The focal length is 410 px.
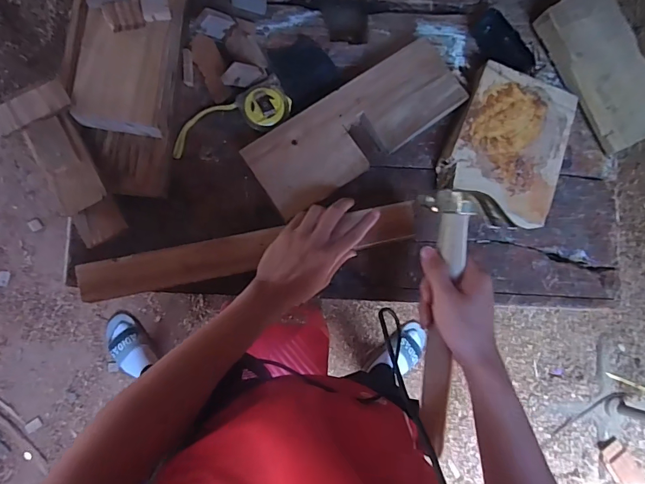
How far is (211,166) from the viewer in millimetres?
589

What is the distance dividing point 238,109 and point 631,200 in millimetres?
1703

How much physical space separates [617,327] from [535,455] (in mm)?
1457

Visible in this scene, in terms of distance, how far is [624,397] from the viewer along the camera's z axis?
4.944ft

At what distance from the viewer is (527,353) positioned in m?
1.521

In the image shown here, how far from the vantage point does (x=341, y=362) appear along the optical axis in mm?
1425

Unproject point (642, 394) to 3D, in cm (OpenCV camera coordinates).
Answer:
(114.5, 54.9, 153.0)

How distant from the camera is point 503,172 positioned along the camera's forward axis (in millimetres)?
609

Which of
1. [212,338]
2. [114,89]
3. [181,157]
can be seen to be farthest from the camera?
[181,157]

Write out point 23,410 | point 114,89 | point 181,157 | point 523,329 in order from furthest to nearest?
point 523,329
point 23,410
point 181,157
point 114,89

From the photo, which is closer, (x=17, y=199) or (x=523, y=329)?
(x=17, y=199)

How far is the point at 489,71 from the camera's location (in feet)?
2.055

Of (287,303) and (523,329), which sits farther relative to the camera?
(523,329)

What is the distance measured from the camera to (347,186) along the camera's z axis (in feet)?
1.985

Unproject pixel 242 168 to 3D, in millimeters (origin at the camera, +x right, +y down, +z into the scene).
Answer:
(-118, -106, 594)

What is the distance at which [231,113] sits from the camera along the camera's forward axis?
0.594m

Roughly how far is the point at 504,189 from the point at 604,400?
4.353 ft

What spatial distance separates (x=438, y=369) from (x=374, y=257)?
18.9cm

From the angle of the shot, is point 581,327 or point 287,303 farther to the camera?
point 581,327

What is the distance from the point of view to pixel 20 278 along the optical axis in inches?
50.51

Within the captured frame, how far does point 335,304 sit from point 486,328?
102.3 centimetres

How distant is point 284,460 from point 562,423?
5.079 ft

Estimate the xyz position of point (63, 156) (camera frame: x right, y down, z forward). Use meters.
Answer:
(-0.307, -0.100, 0.477)
